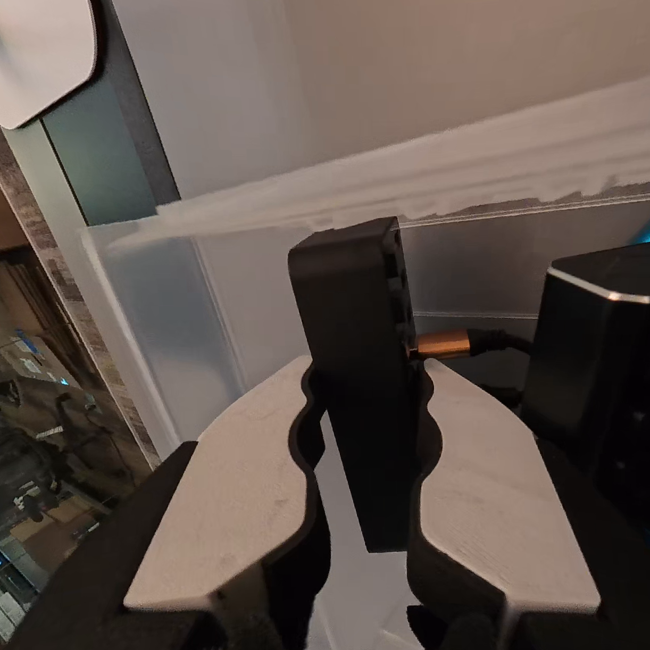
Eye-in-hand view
What is the distance between the camera and the spot at (511, 31)? -> 12.7 centimeters
What is the distance between the camera and the spot at (114, 464)? -> 321.5 centimeters
What is the distance between the camera and the spot at (85, 478)? -> 366.9 centimeters
What is the distance between the camera and the spot at (100, 542)? -> 7.1 centimeters
What is the distance between the camera and the spot at (471, 84)? -> 13.8 centimeters
